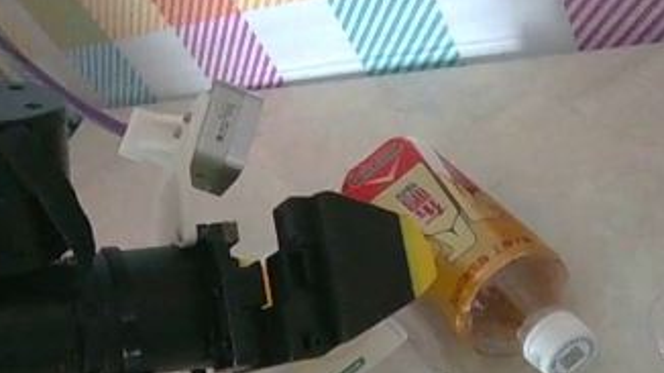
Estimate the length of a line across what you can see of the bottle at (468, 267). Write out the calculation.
Physical span: about 6.0 cm
Endpoints: (433, 303), (516, 219)
Apparent span = sqrt((516 - 433)^2 + (303 - 219)^2) = 118 px
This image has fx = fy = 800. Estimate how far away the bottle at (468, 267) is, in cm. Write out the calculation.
Distance = focal length * physical span / apparent span = 800 * 6.0 / 118 = 40.7 cm
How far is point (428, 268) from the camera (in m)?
0.327
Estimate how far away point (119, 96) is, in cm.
87.1
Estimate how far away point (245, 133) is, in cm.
35.6
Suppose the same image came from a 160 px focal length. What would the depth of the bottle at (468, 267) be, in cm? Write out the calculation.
Distance = focal length * physical span / apparent span = 160 * 6.0 / 118 = 8.1 cm
